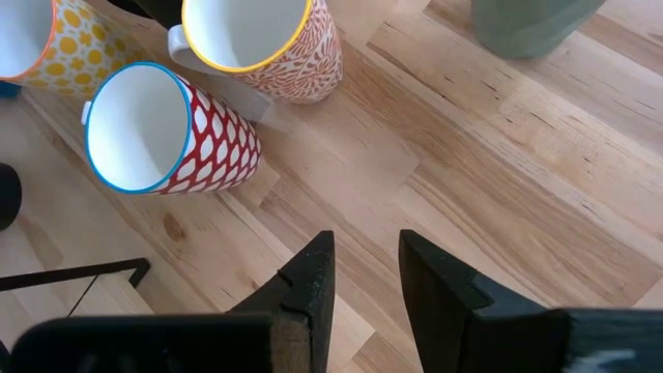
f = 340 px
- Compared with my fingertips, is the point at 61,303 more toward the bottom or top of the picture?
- Bottom
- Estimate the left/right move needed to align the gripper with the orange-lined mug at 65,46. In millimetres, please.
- Left: 212 millimetres
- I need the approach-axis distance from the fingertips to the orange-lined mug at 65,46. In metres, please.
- About 0.172 metres
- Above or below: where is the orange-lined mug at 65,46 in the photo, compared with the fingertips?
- Above
